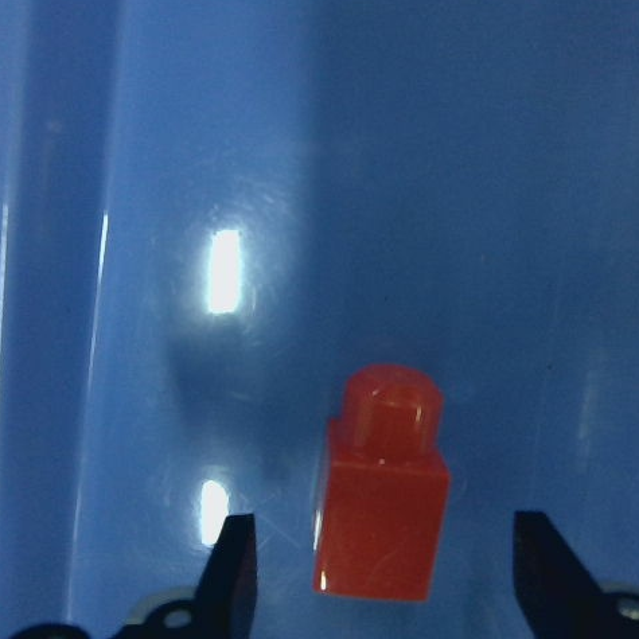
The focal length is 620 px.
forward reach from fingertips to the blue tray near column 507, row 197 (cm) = 3.2
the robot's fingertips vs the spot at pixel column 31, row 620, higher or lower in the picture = higher
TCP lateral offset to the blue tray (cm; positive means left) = -3.8
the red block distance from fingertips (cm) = 0.9
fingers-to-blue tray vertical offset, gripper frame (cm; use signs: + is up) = +9.0
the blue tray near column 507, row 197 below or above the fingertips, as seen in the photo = above
